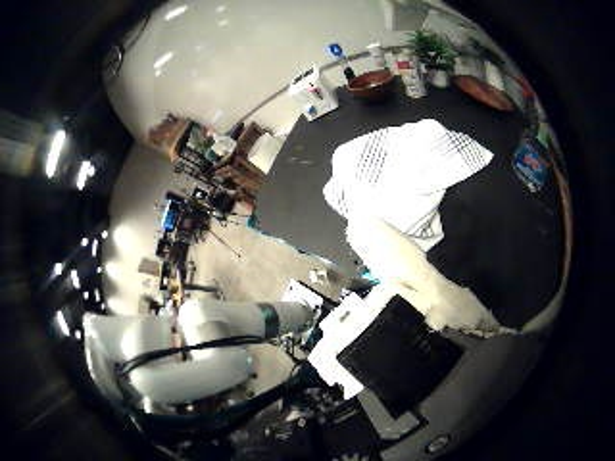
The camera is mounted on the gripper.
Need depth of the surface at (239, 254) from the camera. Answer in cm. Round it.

204 centimeters

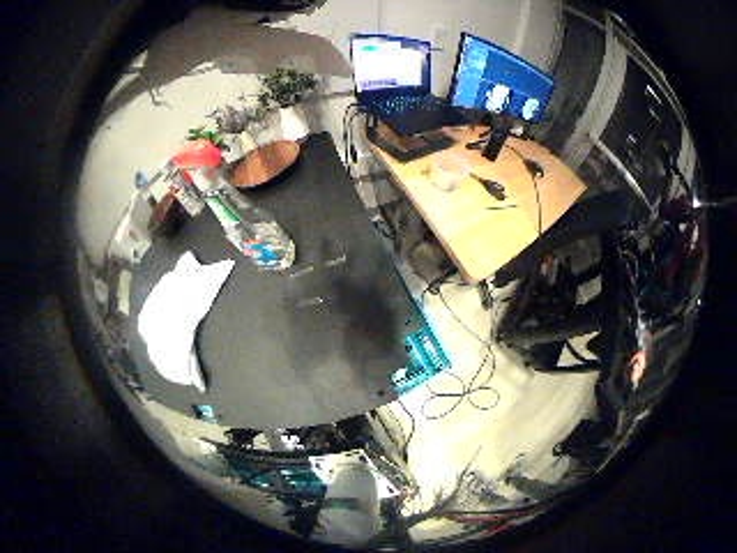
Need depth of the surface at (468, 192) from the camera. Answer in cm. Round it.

51 centimeters

